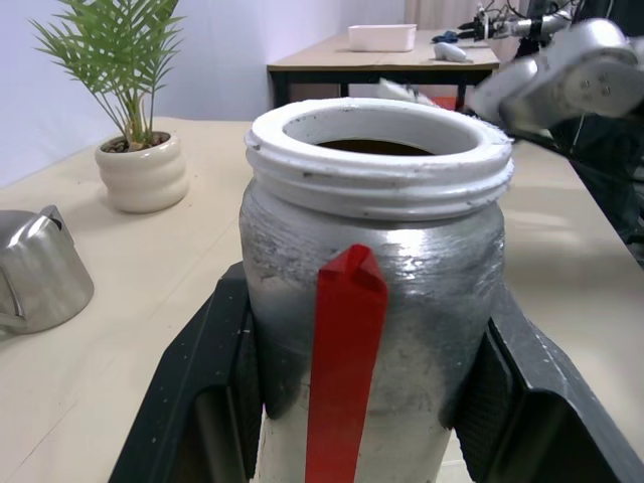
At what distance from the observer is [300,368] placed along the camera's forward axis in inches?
2.51

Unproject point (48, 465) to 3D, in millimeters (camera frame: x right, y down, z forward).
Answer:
(-158, 130, 227)

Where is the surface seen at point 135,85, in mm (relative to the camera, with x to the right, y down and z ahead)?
(-211, -178, 446)

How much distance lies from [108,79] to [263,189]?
1.501 feet

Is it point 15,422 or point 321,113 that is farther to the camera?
point 15,422

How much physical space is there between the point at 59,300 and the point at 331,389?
347 mm

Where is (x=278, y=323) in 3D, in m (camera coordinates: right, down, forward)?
(-0.007, 0.013, 0.063)

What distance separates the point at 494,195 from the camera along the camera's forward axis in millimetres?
59

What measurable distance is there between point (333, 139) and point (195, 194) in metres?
0.500

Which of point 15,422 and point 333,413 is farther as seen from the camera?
point 15,422

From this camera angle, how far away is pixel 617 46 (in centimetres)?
27.6

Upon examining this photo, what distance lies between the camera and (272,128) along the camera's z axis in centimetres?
6.5

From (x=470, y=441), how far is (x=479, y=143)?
2.05 inches

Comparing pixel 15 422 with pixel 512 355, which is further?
pixel 15 422

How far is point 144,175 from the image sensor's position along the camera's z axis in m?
0.463

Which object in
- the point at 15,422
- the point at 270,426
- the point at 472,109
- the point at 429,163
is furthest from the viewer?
the point at 472,109

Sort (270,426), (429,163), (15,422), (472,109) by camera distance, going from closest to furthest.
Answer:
(429,163) < (270,426) < (15,422) < (472,109)

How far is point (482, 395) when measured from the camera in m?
0.066

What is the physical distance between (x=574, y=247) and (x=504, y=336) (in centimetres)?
40.7

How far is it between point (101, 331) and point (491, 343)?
1.106 ft

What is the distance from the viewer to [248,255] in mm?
65

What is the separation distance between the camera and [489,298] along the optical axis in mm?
62

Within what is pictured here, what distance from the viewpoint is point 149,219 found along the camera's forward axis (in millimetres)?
484
